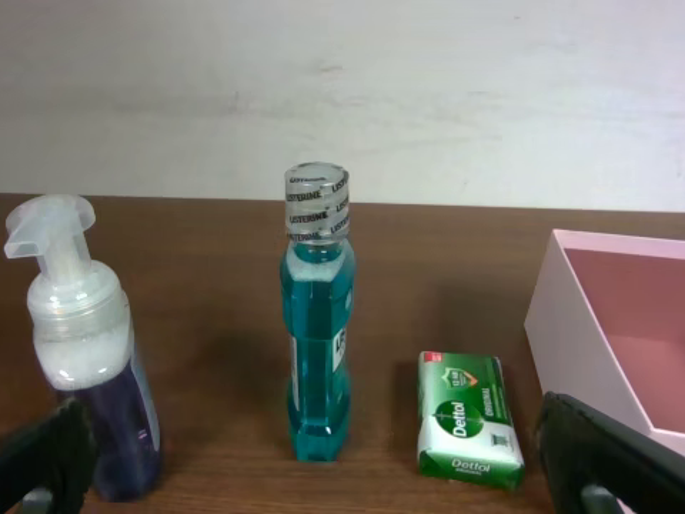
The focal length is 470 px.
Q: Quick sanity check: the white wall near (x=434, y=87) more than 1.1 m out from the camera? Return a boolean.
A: false
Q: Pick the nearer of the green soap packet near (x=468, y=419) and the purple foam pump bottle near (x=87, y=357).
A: the purple foam pump bottle
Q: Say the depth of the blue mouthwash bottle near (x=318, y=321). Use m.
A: 0.229 m
